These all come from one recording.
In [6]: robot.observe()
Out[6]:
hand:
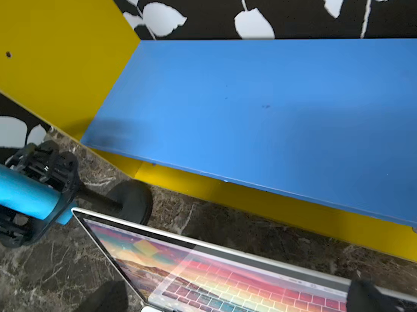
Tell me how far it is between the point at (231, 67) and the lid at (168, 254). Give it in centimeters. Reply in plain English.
Somewhere around 23.9cm.
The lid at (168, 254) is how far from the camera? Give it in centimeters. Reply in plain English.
The camera is 24.0cm from the lid at (168, 254).
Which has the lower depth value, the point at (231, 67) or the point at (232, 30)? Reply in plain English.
Looks like the point at (231, 67).
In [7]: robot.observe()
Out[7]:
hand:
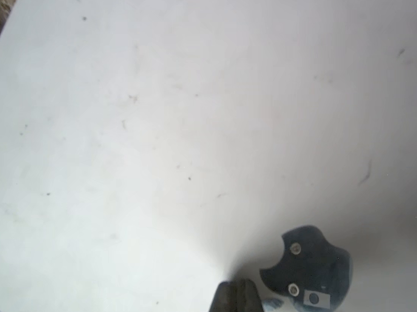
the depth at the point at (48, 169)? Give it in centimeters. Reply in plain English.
Its depth is about 11.3cm.
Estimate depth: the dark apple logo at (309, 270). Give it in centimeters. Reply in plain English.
Approximately 10.0cm.
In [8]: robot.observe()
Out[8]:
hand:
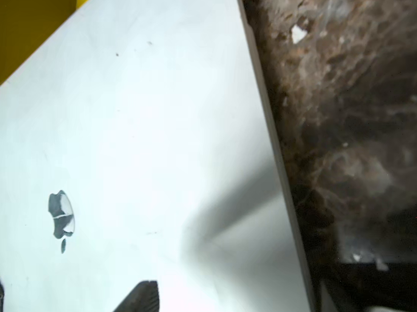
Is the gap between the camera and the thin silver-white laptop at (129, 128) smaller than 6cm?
no
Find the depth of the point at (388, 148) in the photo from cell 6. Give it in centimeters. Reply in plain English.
Looks like 22.9cm.
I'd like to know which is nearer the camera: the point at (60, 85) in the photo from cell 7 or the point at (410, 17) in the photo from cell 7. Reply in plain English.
The point at (410, 17) in the photo from cell 7 sits closer.
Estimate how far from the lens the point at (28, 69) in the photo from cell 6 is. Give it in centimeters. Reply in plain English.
Estimated at 32.2cm.
